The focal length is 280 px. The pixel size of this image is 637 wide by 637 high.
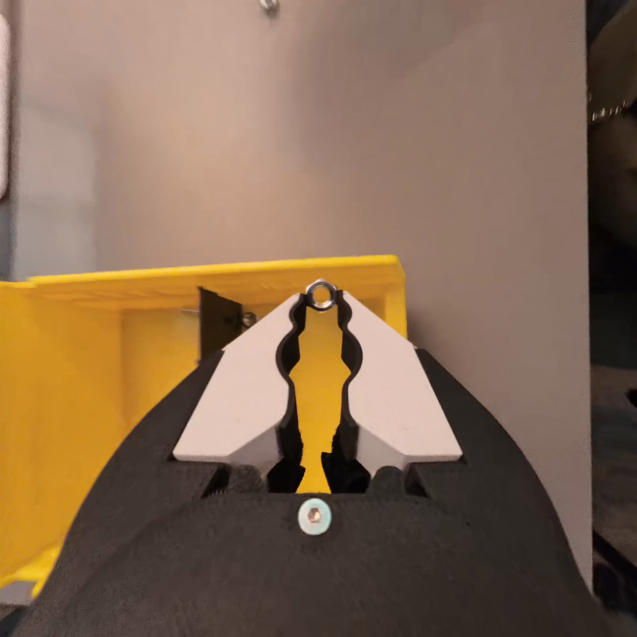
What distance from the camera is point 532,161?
24.8 cm

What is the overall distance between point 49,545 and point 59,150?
1.244 ft

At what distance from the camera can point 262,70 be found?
28.5cm

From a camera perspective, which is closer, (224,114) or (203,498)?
(203,498)

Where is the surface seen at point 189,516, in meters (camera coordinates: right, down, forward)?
(-0.023, 0.035, 0.051)

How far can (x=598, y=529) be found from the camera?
85.4 centimetres

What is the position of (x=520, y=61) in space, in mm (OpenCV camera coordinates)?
(182, -231, 252)

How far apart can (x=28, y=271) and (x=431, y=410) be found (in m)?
0.430

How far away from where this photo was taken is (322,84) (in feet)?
0.908

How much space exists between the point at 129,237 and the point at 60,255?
0.272 ft

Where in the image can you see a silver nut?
(320, 300)

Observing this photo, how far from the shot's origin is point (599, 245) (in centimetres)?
34.8

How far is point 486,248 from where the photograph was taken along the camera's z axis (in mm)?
252

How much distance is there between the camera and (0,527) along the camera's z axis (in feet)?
0.650

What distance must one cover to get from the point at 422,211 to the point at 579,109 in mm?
158

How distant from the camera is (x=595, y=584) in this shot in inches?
32.81

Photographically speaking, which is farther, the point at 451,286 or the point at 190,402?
the point at 451,286
